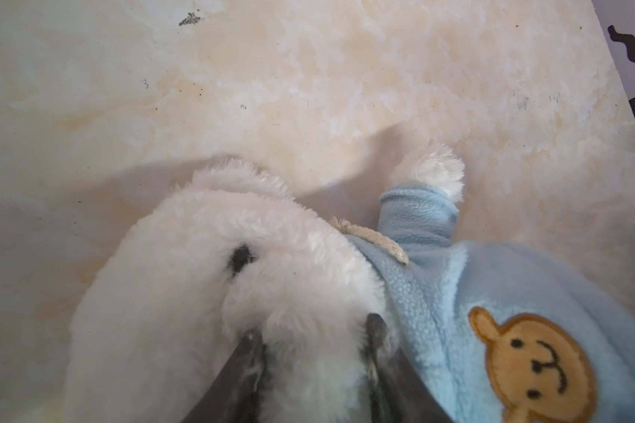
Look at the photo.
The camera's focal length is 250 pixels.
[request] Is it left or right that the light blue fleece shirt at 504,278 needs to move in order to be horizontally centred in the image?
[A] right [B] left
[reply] [B] left
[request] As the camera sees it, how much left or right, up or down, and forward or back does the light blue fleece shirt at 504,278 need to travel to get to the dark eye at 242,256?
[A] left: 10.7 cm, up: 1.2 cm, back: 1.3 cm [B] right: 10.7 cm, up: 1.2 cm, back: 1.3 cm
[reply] [A] left: 10.7 cm, up: 1.2 cm, back: 1.3 cm
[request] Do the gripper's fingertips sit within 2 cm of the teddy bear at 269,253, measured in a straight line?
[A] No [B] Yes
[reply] [A] No
